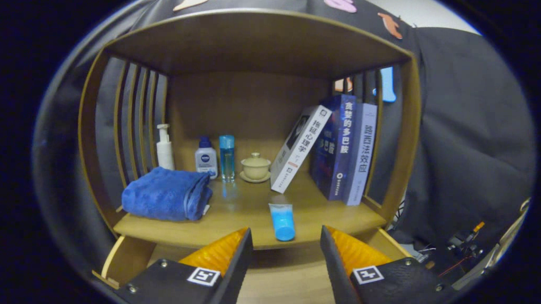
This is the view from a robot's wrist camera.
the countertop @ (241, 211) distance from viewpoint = 31.5 centimeters.
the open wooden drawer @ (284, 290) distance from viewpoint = 19.8 centimeters.
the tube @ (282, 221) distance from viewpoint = 23.8 centimeters.
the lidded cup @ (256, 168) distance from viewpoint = 44.4 centimeters.
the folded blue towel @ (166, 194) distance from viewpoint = 25.5 centimeters.
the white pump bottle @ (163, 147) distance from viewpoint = 40.3 centimeters.
